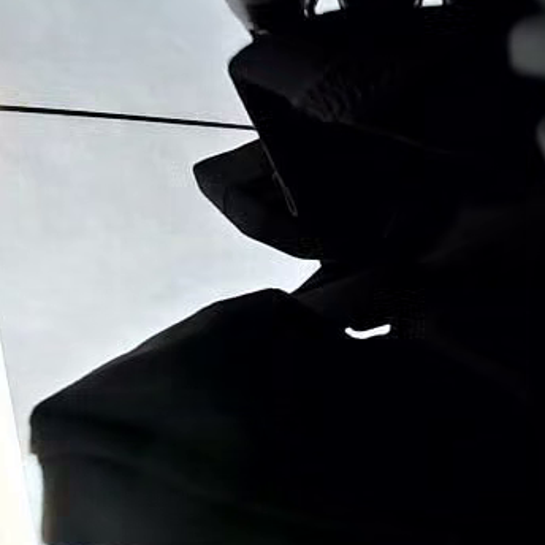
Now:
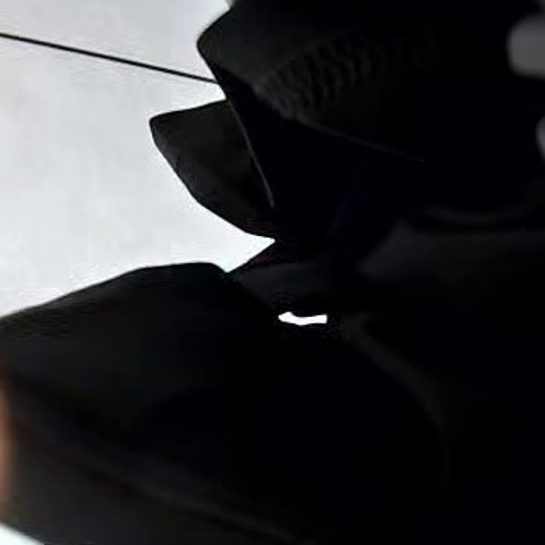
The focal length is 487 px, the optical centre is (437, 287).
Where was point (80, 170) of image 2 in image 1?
[107, 228]
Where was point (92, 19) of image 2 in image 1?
[106, 84]
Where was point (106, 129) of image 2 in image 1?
[129, 186]
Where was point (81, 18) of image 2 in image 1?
[95, 84]
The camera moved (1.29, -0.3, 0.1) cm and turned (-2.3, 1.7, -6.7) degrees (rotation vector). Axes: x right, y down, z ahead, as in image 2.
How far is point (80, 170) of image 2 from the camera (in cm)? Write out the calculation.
Same point in image 1: (107, 228)
Lens distortion: small
Without the rotation = (107, 228) rotated by (2.3, -1.7, 6.7) degrees = (94, 167)
Disparity in x = 94 - 80 = 14 px
Pixels from centre = 94 - 437 = -343 px
Depth = (focal length * move right - pixels from centre * move ahead) / disparity = (487 * 1.29 - (-343) * 0.1) / 14 = (628.23 - (-34.3)) / 14 = 662.53 / 14 = 47.3 cm
